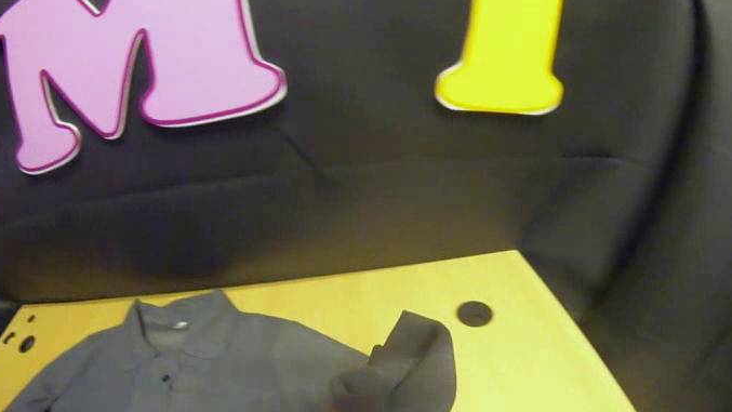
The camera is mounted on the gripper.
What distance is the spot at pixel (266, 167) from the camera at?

About 39.0 centimeters

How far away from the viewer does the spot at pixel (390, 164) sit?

About 42.2 centimeters

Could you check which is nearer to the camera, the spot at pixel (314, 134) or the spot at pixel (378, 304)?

The spot at pixel (314, 134)

